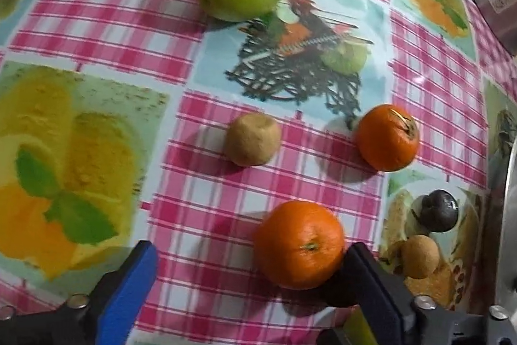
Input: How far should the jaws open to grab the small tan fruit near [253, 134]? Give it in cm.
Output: 2.5 cm.
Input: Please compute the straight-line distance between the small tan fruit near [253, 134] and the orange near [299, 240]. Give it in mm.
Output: 48 mm.
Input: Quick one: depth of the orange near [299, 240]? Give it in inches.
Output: 4.2 in.
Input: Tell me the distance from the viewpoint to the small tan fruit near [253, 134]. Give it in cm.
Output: 12.0 cm.
